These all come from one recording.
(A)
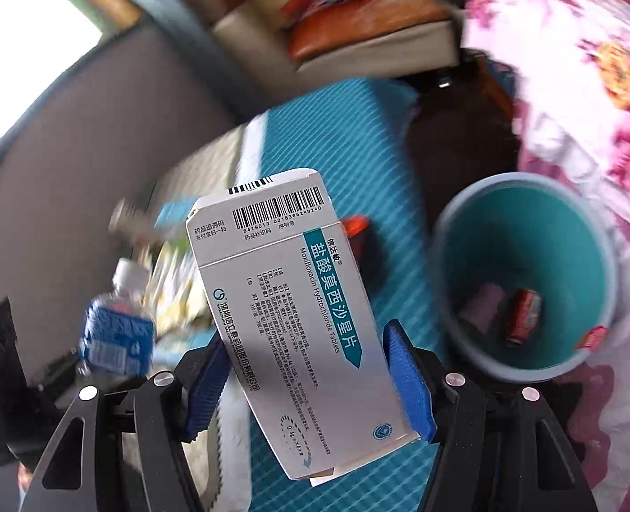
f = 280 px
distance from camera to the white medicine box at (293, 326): 4.1 in
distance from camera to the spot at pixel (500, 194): 11.3 in
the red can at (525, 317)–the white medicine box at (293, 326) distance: 16.4 in
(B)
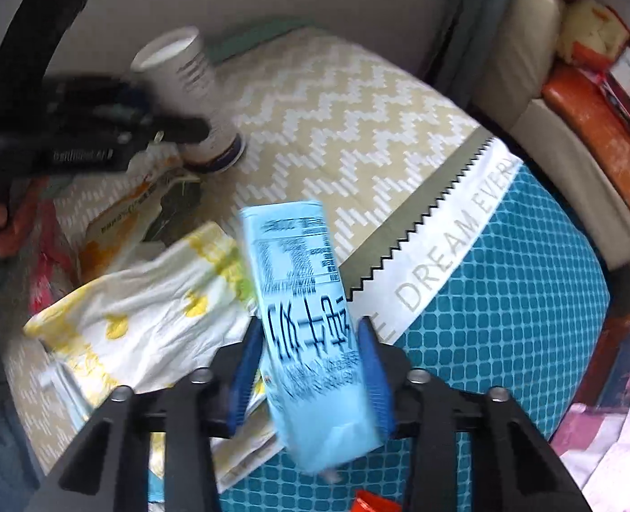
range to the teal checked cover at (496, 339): 6.5 in
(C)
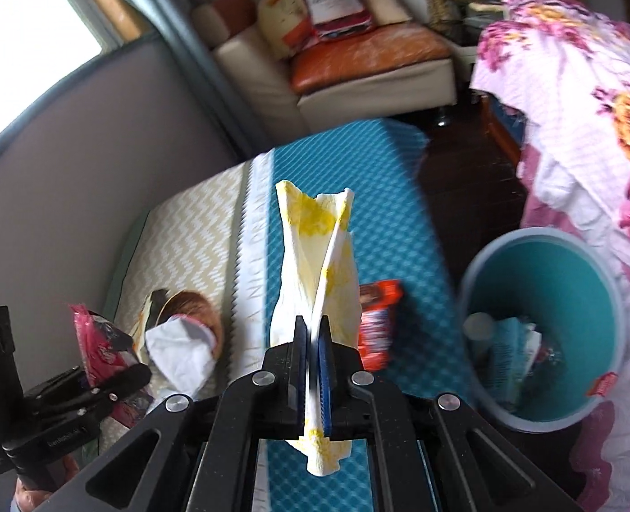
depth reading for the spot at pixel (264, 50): 35.2 in
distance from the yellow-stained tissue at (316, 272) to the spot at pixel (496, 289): 12.3 in
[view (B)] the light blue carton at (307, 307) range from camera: 4.4 in
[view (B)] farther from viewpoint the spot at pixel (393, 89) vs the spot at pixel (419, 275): The spot at pixel (393, 89)
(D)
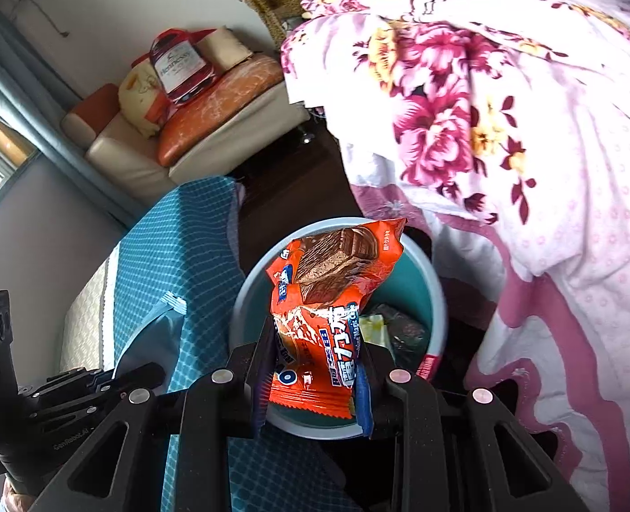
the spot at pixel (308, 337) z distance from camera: 3.9 in
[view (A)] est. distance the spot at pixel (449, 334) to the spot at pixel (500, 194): 7.6 in
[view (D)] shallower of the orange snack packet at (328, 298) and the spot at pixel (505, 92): The orange snack packet at (328, 298)
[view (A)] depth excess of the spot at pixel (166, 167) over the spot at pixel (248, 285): 25.5 in
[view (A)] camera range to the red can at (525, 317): 13.2 in
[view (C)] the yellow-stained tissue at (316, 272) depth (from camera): 4.9 in
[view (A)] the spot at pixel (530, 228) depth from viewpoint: 11.6 in
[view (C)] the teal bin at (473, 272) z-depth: 10.7 in
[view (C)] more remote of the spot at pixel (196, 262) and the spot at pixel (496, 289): The spot at pixel (196, 262)
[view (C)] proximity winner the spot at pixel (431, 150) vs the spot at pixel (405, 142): The spot at pixel (405, 142)
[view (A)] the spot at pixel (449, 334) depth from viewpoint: 9.3 in
